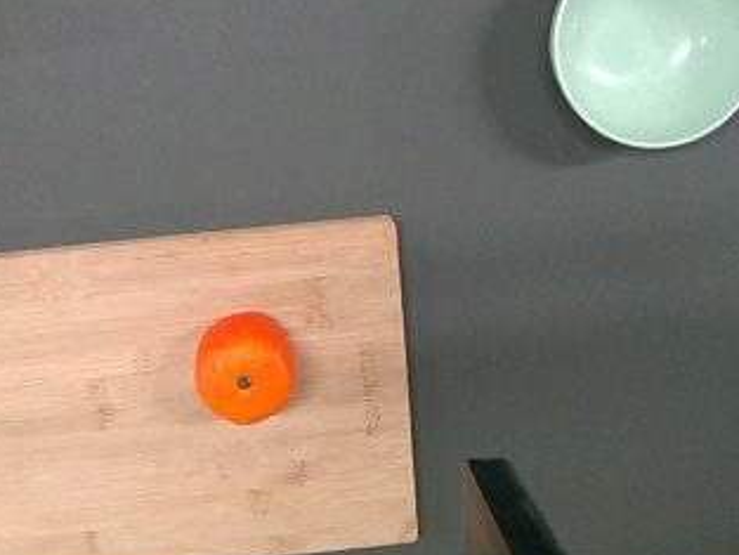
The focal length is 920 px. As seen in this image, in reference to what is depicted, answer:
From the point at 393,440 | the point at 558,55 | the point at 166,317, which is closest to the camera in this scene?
the point at 558,55

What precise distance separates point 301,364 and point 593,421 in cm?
22.0

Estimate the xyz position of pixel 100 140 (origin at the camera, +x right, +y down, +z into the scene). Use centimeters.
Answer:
(-18.1, -9.2, 59.5)

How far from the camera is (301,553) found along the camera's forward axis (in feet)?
2.235

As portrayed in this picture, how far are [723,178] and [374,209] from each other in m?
0.245

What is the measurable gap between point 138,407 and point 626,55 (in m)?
0.410

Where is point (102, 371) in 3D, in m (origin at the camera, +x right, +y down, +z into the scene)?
(-0.184, 0.065, 0.624)

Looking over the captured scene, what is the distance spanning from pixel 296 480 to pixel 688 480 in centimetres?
29.0

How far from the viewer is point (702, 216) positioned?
0.670 m

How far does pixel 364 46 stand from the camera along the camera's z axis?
60.4 cm

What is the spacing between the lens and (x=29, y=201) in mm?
598

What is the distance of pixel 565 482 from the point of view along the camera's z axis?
0.709m

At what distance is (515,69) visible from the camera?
623 millimetres

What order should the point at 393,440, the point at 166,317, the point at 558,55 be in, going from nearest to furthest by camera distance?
the point at 558,55
the point at 166,317
the point at 393,440

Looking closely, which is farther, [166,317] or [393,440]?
[393,440]

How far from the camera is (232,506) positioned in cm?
66.3

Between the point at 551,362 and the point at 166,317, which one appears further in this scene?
the point at 551,362

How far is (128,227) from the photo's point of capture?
61.3cm

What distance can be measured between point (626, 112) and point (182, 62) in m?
0.296

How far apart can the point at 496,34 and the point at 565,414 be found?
27.7cm

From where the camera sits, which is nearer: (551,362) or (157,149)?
(157,149)

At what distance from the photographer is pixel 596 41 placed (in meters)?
0.618

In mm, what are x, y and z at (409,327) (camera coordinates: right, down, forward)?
(26, 34, 661)
